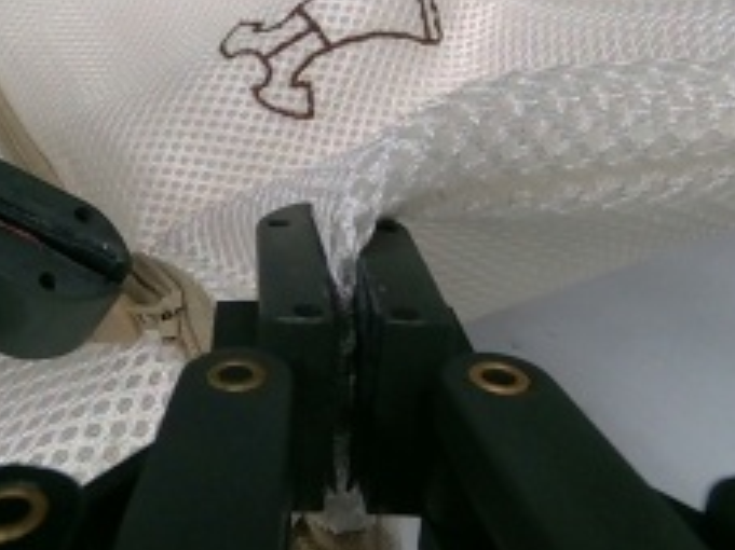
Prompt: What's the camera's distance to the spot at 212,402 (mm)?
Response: 67 mm

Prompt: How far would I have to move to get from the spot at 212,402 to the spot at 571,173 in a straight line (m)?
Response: 0.079 m

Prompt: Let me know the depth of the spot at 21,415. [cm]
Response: 12.1 cm

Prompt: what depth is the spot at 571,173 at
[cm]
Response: 12.3 cm

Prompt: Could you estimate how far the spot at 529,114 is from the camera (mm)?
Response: 115 mm

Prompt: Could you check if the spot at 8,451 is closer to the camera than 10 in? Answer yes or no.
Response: yes

